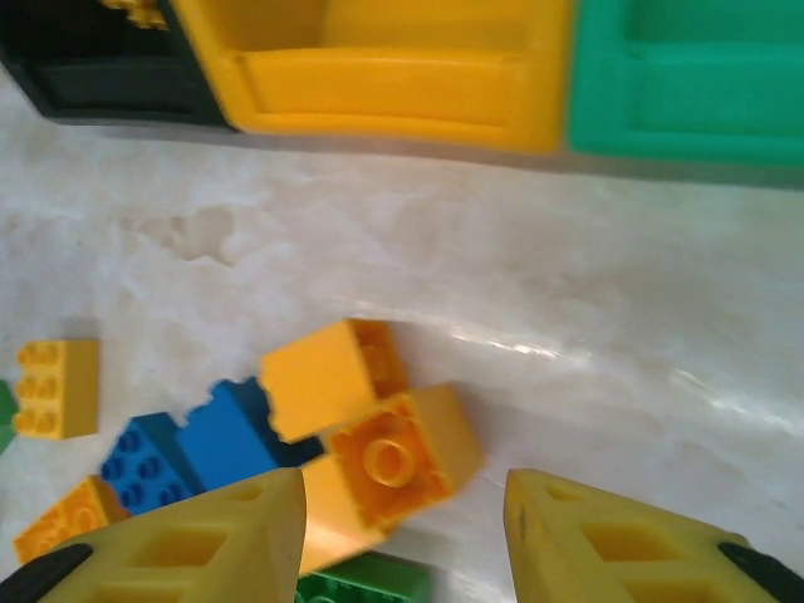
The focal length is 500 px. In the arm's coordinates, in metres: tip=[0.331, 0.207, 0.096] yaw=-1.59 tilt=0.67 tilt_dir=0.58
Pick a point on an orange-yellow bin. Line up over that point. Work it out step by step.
Orange-yellow bin: at (467, 72)
Spot straight below the gripper: (504, 429)
Error right in the picture: about 0.003 m
Error up in the picture: about 0.104 m
Picture right, in the arm's axes = (cos(yaw), sin(yaw)) = (cos(-1.59), sin(-1.59)) = (-0.019, -1.000)
Picture up, in the arm's axes = (-sin(yaw), cos(yaw)) = (1.000, -0.019)
Move = error right * picture right + error up * picture up = 0.003 * (-0.019, -1.000) + 0.104 * (1.000, -0.019) = (0.104, -0.005) m
Target = tip + move = (0.331, 0.207) + (0.104, -0.005) = (0.435, 0.202) m
Length of the move = sqrt(0.104^2 + (-0.005)^2) = 0.104 m
Lined up to begin with (within 0.02 m)? 0.104 >= 0.02, so no
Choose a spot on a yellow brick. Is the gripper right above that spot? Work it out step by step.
Yellow brick: at (57, 388)
Spot straight below the gripper: (504, 429)
Error right in the picture: about -0.210 m
Error up in the picture: about 0.009 m
Picture right, in the arm's axes = (cos(yaw), sin(yaw)) = (cos(-1.59), sin(-1.59)) = (-0.019, -1.000)
Picture up, in the arm's axes = (-sin(yaw), cos(yaw)) = (1.000, -0.019)
Move = error right * picture right + error up * picture up = -0.210 * (-0.019, -1.000) + 0.009 * (1.000, -0.019) = (0.013, 0.210) m
Target = tip + move = (0.331, 0.207) + (0.013, 0.210) = (0.344, 0.417) m
Length of the move = sqrt(0.013^2 + 0.210^2) = 0.210 m
Lined up (within 0.02 m)? 0.210 >= 0.02, so no
